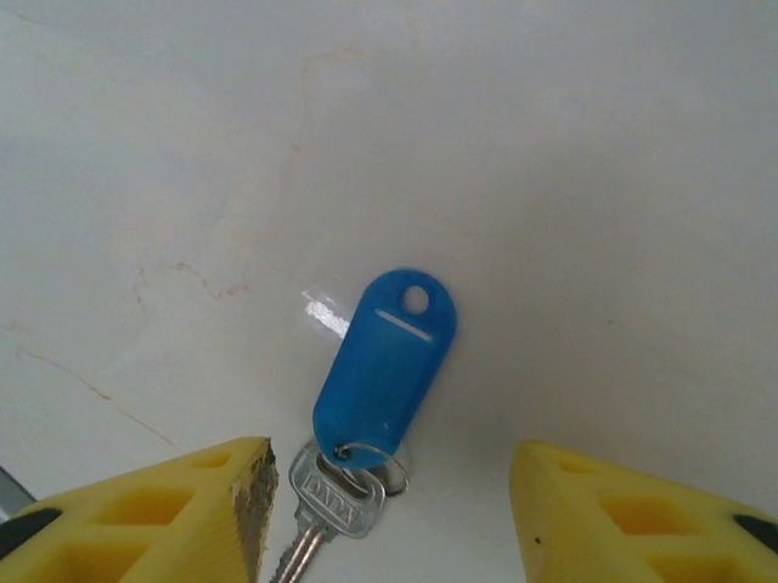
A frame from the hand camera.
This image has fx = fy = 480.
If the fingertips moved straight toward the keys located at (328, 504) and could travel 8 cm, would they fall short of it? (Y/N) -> N
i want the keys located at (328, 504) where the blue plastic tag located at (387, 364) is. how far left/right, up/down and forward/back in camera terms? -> 1.4 cm right, then 3.7 cm up, then 1.6 cm back
